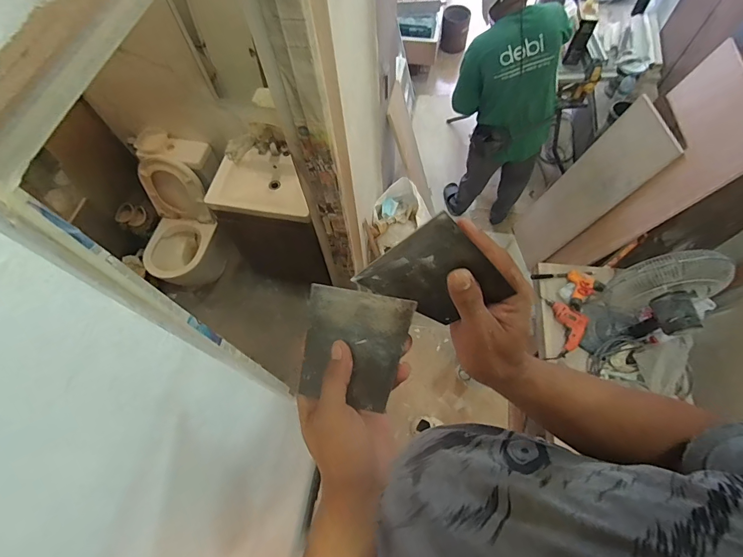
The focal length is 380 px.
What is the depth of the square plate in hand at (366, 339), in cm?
33.7
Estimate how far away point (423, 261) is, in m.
0.306
